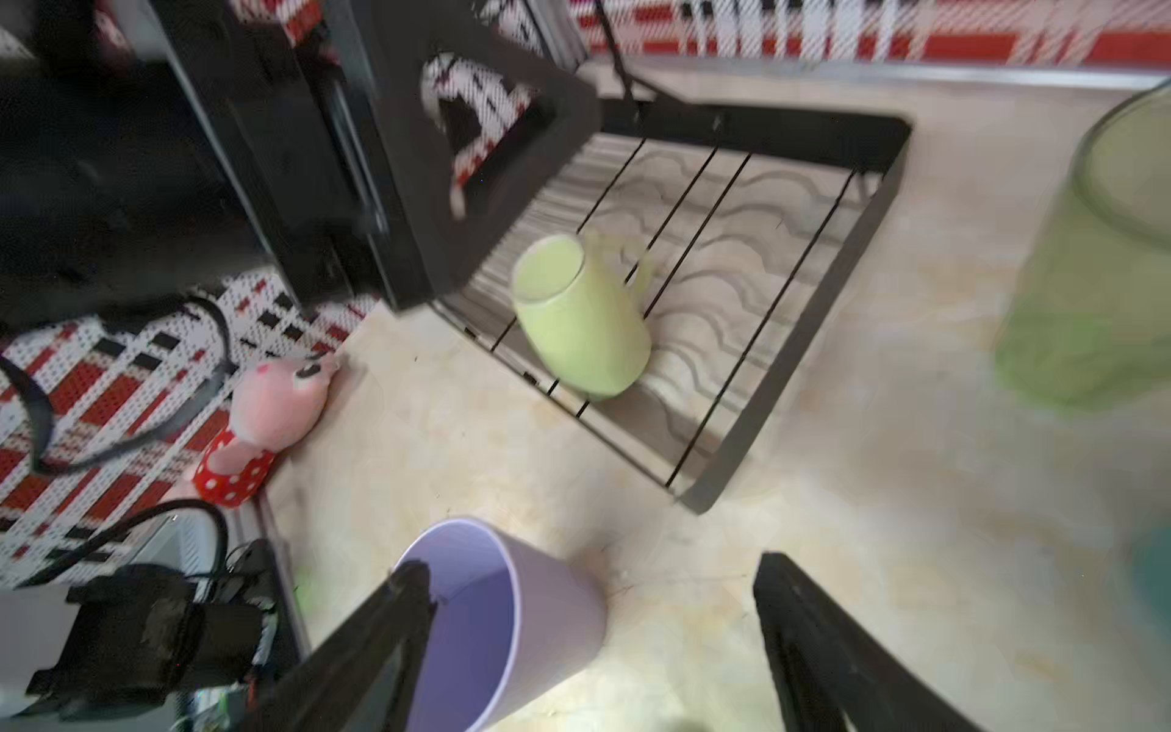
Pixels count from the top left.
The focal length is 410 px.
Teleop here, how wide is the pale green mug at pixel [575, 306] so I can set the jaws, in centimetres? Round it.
9 cm.
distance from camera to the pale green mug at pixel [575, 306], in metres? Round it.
0.26 m.
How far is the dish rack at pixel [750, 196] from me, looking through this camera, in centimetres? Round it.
37 cm.
